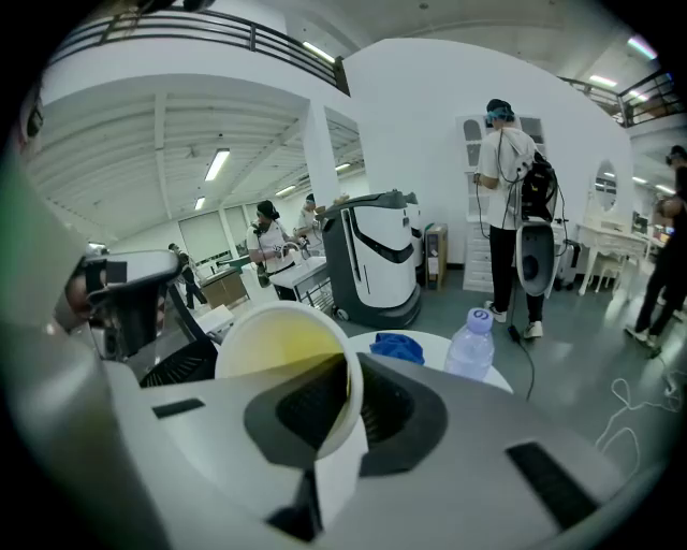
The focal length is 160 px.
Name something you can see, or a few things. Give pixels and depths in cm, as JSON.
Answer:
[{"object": "bottle", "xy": [470, 342], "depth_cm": 16.5}]

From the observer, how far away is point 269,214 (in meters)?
1.45

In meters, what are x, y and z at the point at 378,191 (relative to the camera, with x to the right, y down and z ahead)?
(0.401, -1.161, 2.142)

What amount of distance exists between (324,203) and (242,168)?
2936mm

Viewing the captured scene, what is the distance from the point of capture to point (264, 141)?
83.56 inches

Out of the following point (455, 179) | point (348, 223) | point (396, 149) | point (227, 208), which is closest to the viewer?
point (348, 223)

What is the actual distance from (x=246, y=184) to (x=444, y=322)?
5318mm

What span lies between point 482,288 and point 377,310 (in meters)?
1.16

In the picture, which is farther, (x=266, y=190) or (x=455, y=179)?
(x=266, y=190)

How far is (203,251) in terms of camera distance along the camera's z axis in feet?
13.96

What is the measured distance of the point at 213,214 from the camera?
4.33 metres

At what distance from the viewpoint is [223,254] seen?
4821 mm

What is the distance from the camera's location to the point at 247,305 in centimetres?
280.0

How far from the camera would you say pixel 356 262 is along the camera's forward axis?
115.9 centimetres

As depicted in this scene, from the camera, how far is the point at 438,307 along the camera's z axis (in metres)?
1.37

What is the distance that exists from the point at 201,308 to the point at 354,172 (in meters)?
5.34

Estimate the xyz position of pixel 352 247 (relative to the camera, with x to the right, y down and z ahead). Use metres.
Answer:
(0.018, -0.182, 1.133)

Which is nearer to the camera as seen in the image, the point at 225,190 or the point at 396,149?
the point at 396,149
